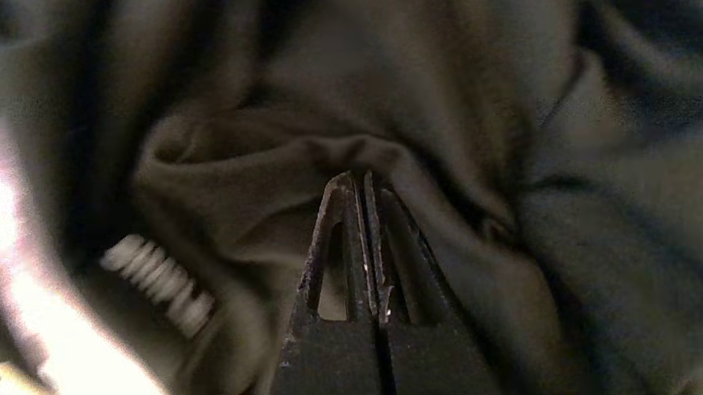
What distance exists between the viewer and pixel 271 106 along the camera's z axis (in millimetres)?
140

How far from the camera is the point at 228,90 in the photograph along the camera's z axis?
141 mm

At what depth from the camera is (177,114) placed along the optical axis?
14.6cm

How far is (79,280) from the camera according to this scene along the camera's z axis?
0.445 feet

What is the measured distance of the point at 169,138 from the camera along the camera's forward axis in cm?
14.3
